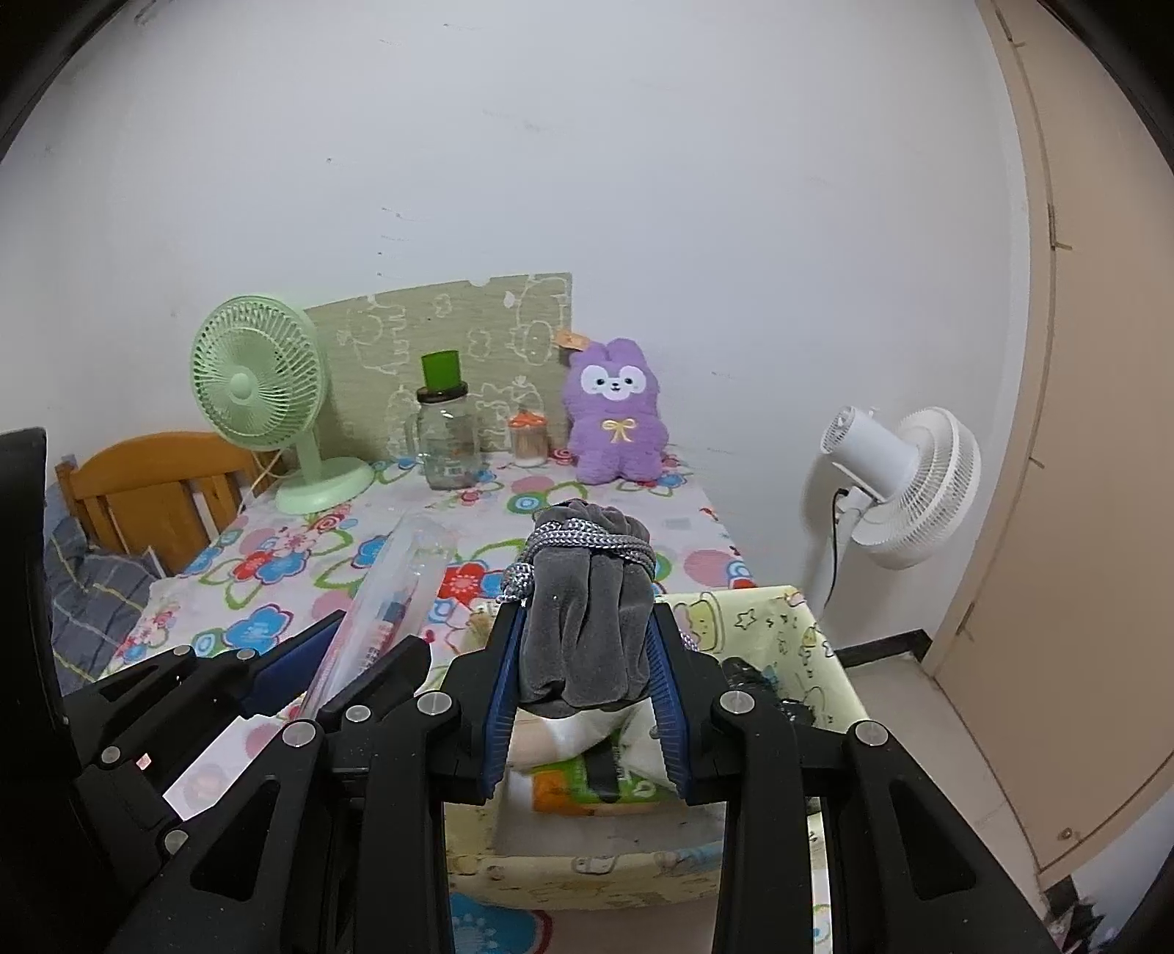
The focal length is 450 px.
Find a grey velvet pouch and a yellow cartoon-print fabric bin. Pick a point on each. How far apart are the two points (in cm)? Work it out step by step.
Grey velvet pouch: at (587, 609), depth ≈ 10.7 cm
Yellow cartoon-print fabric bin: at (777, 624), depth ≈ 25.6 cm
Difference in the image plane ≈ 12.9 cm
Depth difference = 25.6 - 10.7 = 14.9 cm
Total distance = √(difference in the image plane² + depth difference²) = √(12.9² + 14.9²) = 19.7 cm
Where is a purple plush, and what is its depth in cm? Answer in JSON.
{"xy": [616, 418], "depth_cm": 59.6}
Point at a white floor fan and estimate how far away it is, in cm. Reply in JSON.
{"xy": [902, 483], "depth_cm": 58.3}
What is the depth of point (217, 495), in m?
0.706
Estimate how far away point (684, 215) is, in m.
0.580
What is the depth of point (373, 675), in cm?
11.3
